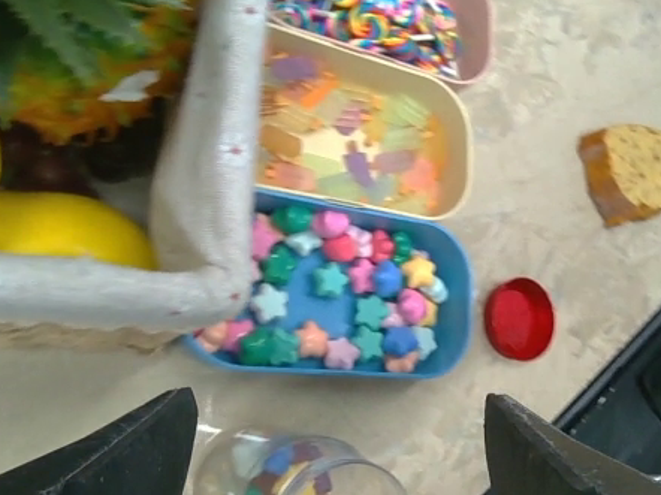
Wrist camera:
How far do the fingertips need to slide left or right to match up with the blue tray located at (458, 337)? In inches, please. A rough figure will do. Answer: Estimate: 3 inches right.
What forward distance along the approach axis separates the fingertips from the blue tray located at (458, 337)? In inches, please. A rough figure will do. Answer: The blue tray located at (458, 337): 6 inches.
